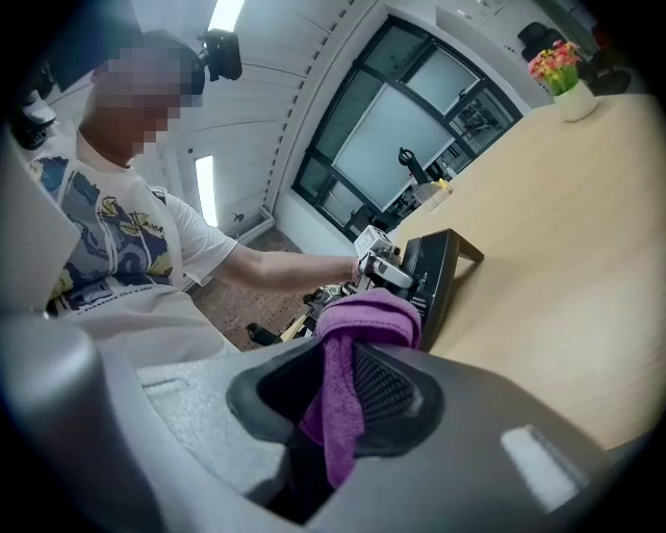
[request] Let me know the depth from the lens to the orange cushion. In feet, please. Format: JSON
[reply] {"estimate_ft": null}
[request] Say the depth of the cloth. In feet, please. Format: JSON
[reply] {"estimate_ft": 0.3}
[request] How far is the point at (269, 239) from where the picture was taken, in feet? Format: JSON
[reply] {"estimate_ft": 11.8}
